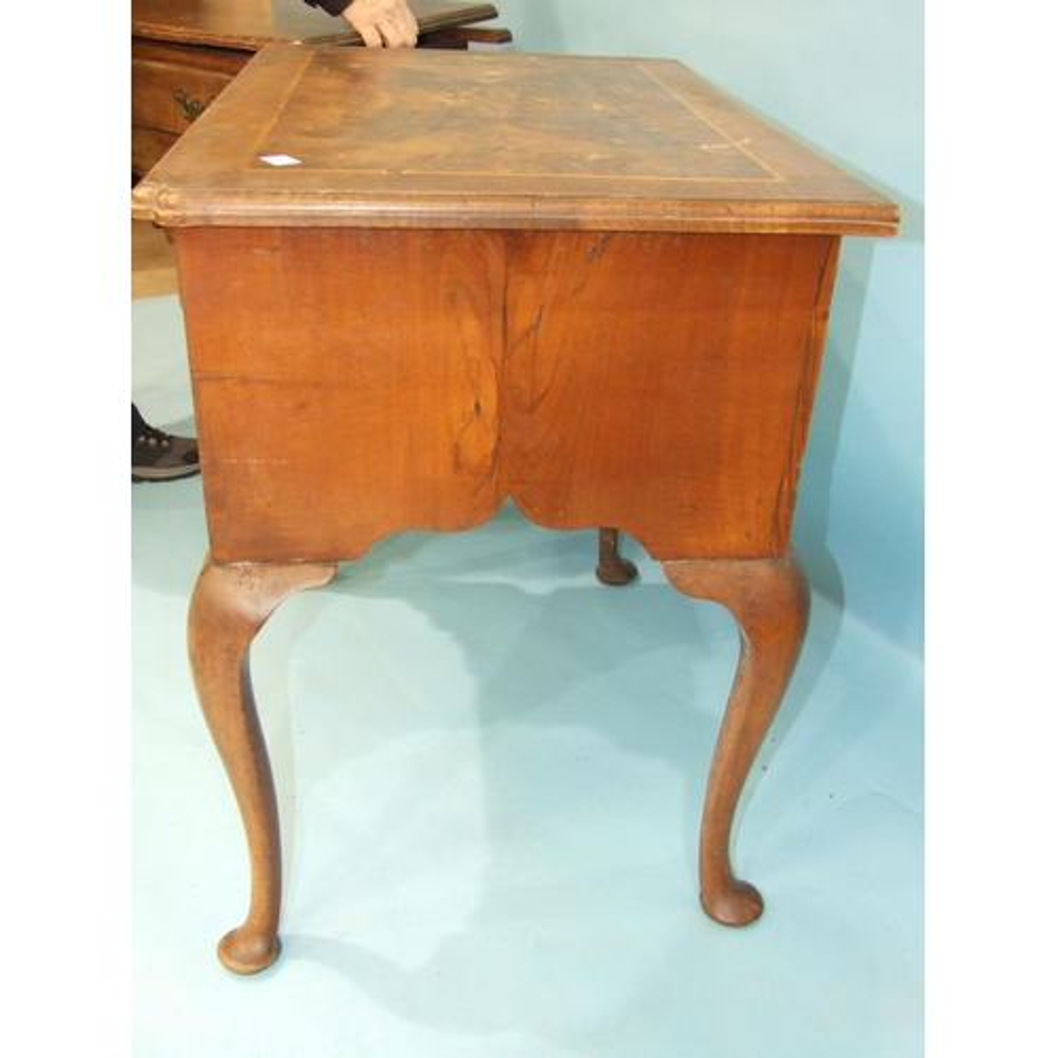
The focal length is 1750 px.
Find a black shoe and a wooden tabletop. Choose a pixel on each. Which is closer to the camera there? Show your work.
Black shoe: pixel (163, 455), depth ~ 227.9 cm
Wooden tabletop: pixel (496, 149), depth ~ 129.7 cm
Compare the depths: 129.7 < 227.9
Closer to the camera: wooden tabletop
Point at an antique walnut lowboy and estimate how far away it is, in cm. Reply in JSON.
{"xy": [496, 352], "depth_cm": 122.1}
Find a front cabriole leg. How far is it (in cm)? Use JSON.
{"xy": [240, 726], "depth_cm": 134.4}
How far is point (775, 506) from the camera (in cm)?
130.4
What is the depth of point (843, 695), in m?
1.811
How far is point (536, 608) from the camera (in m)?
1.935
